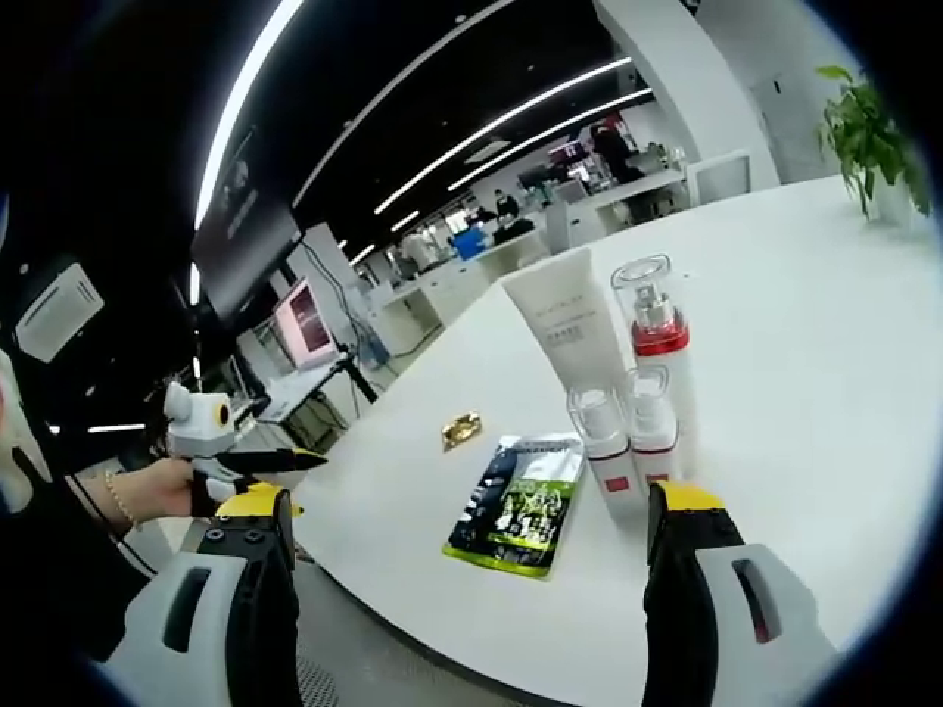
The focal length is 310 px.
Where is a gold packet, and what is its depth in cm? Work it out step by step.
Pixel: (460, 432)
Edge pixels: (442, 438), (481, 419)
Apparent size = √((481 - 442)² + (438 - 419)²) = 43 px
True size ≈ 6.4 cm
Distance from the camera = focal length × true size / apparent size = 310 × 6.4 / 43 = 46.1 cm
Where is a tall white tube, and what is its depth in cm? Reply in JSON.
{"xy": [562, 330], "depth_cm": 19.5}
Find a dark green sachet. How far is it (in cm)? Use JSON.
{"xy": [519, 501], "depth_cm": 26.7}
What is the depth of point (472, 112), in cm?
345.4
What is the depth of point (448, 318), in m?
3.278
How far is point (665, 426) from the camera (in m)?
0.141
